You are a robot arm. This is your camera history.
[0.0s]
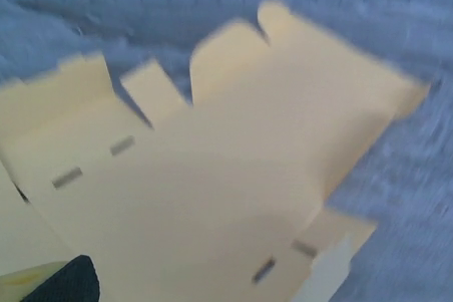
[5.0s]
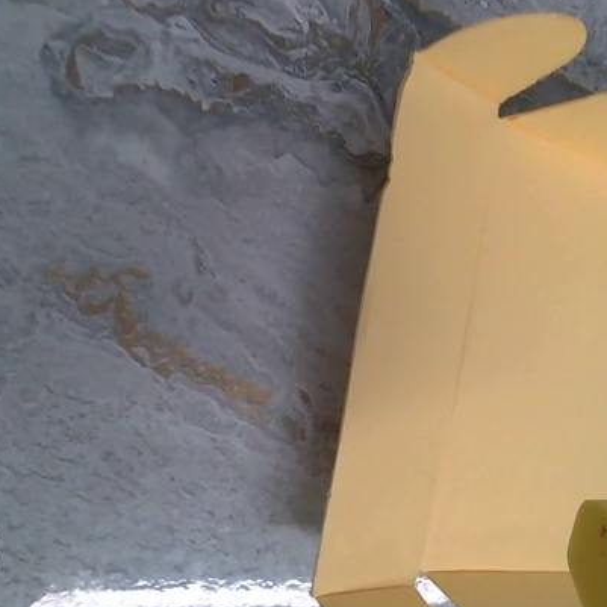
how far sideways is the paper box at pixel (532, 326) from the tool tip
right by 87 millimeters

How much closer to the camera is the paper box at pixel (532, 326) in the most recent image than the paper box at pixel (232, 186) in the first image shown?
92 millimeters

